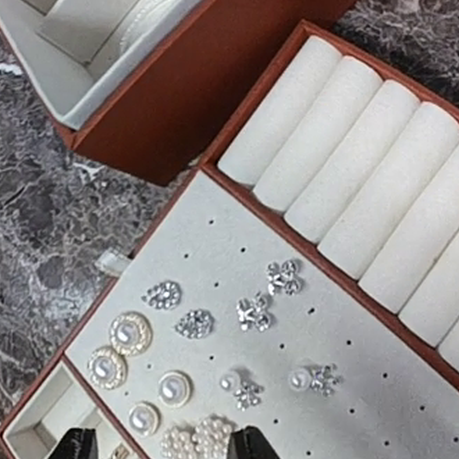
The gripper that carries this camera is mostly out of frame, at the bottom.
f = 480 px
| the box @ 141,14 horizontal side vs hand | left |
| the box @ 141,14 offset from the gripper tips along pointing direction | 16.4 cm |
